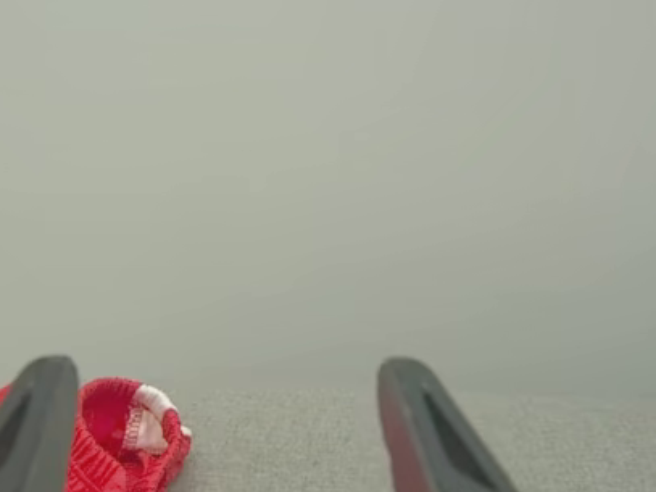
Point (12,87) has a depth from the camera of 72.2 cm.
